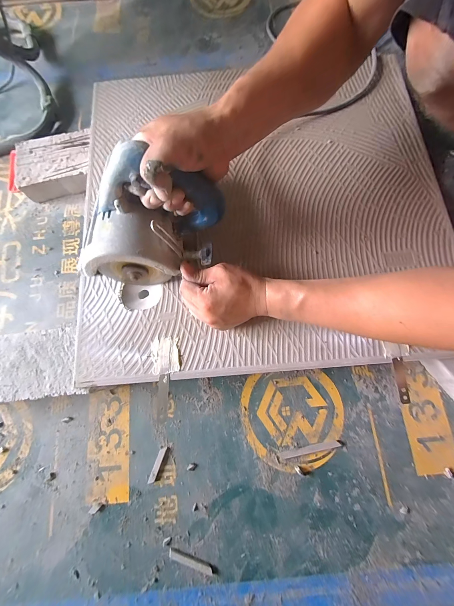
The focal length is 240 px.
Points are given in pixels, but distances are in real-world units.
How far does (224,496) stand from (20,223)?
604 millimetres

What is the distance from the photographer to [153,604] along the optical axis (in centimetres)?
33.3

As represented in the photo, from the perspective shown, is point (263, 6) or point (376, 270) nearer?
point (376, 270)

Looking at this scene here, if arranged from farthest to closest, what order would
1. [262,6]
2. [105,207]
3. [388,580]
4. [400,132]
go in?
[262,6] > [400,132] > [388,580] > [105,207]

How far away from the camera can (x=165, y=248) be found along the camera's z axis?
306mm

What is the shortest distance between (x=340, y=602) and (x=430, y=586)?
11.8 centimetres

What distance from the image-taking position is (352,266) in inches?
14.93

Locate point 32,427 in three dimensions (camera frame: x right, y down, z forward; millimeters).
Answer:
(-310, 199, 388)

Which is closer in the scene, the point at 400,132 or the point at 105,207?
the point at 105,207

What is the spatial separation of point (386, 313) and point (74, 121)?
70.7 cm

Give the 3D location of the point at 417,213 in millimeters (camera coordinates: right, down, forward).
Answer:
(310, -146, 396)

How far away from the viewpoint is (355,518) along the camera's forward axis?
0.34 meters

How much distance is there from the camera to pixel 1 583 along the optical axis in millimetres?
339

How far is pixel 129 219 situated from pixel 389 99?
0.53 meters

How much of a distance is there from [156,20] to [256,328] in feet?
2.69

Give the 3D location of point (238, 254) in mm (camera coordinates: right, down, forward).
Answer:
(18, -78, 394)

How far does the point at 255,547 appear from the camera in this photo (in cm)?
34.6

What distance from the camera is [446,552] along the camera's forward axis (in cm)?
32.8

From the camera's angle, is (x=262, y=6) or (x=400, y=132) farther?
(x=262, y=6)

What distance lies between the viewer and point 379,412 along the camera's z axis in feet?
1.24

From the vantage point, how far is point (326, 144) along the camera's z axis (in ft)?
1.43

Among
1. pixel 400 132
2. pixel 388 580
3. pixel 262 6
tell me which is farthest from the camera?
pixel 262 6

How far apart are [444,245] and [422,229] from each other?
3.9cm
